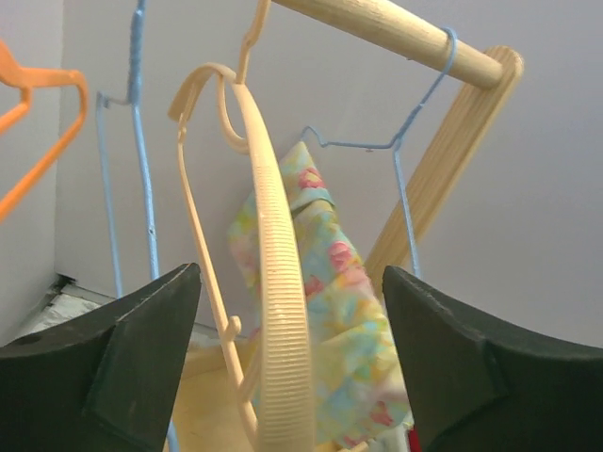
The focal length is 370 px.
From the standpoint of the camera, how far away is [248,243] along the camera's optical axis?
0.522 meters

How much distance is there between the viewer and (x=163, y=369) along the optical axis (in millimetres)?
107

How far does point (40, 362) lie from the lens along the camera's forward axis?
5.6 centimetres

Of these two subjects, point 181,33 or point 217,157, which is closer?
point 181,33

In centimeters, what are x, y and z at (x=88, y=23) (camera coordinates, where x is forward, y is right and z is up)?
(46.4, -26.2, 26.2)

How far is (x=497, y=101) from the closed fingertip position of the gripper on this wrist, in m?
0.328

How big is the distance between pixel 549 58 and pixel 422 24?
32.4 centimetres

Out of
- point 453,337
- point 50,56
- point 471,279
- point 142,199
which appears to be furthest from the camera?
point 471,279

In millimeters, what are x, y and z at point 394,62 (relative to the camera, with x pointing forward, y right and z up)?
(486, 133, 221)

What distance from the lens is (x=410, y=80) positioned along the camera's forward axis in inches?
19.53

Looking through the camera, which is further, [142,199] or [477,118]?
[142,199]

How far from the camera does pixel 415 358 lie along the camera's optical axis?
107mm

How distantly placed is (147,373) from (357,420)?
25.8cm

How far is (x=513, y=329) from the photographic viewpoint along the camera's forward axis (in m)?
0.084

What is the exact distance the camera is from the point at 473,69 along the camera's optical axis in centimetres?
32.8

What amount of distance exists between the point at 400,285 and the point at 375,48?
44.4cm

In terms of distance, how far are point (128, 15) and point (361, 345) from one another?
0.475 meters

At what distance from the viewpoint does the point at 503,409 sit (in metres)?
0.063

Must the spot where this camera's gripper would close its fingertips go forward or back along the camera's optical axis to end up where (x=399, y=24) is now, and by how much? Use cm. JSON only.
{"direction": "forward", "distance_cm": 10.5}

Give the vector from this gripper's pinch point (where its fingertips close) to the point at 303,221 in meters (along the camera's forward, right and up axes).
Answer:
(0.292, 0.013, 0.027)

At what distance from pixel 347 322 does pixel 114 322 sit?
0.265m

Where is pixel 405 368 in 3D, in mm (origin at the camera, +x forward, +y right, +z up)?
(116, 35, -44)

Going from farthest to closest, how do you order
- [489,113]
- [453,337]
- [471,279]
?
[471,279], [489,113], [453,337]

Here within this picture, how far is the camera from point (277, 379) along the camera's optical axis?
9.0 centimetres

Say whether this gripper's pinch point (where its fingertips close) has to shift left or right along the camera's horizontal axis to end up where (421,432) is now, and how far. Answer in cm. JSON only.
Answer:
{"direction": "right", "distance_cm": 3.7}

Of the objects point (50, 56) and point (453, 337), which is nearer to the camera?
point (453, 337)

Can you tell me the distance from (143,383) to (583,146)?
0.650 meters
